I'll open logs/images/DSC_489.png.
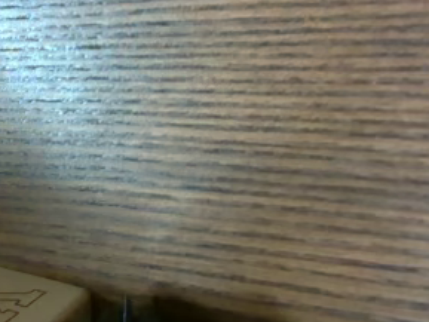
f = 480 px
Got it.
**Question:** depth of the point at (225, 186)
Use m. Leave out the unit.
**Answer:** 0.091

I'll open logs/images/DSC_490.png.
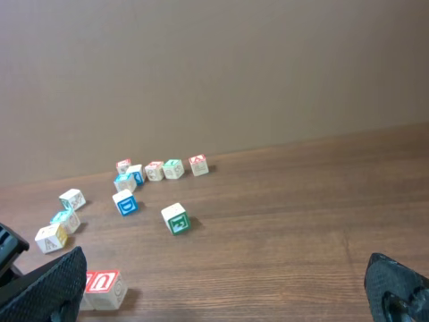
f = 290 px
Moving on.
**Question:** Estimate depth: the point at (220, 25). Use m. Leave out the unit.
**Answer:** 0.529

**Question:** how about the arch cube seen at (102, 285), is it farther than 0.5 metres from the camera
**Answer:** No

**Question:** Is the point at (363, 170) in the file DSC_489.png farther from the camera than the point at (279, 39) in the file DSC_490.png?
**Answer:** No

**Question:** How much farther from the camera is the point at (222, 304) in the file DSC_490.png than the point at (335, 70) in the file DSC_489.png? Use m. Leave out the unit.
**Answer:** 0.216

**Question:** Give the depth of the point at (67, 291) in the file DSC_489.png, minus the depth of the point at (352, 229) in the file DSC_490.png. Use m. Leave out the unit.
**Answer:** -0.253

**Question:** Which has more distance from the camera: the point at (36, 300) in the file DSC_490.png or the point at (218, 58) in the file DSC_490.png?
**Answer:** point at (218, 58) in the file DSC_490.png

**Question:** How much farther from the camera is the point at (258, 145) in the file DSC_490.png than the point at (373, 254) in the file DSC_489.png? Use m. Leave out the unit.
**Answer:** 0.541

